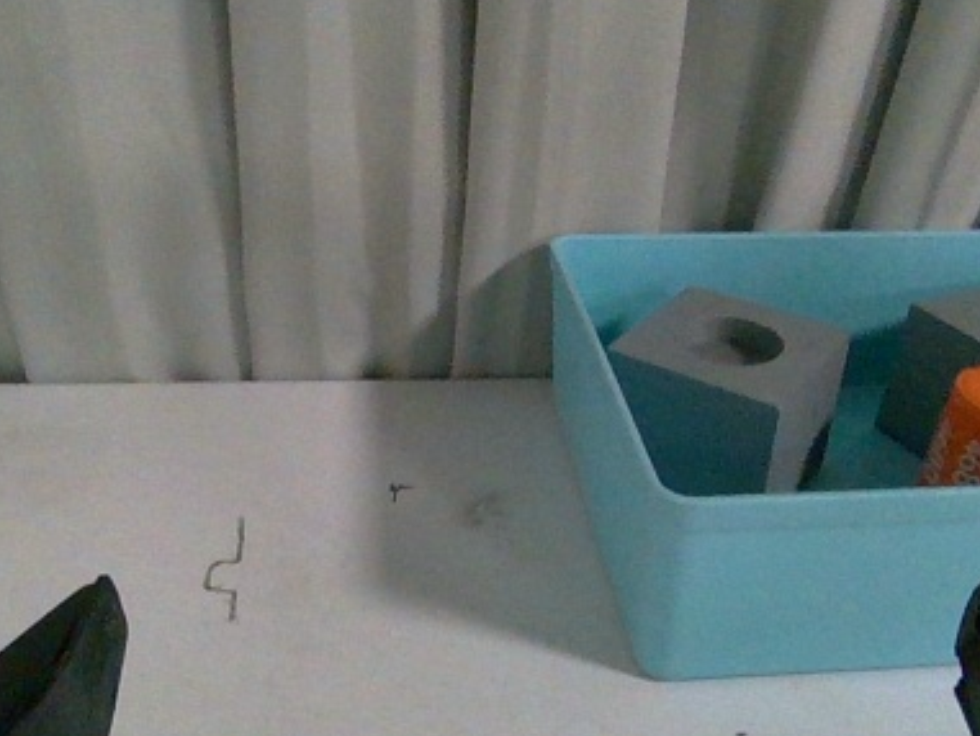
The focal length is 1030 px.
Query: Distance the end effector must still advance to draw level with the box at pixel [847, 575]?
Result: 8.9 in
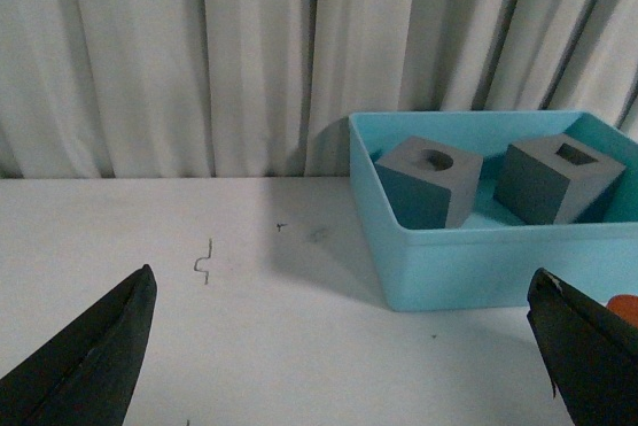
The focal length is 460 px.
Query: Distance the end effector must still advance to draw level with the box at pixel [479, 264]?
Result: 8.9 in
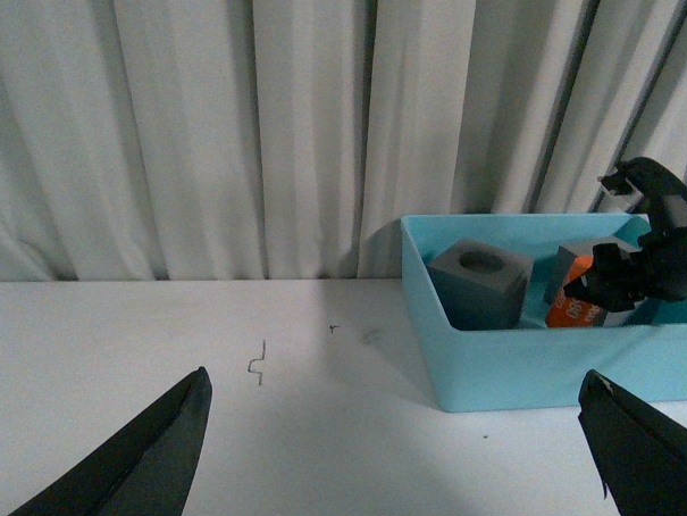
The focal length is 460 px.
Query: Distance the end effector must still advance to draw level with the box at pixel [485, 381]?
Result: 8.9 in
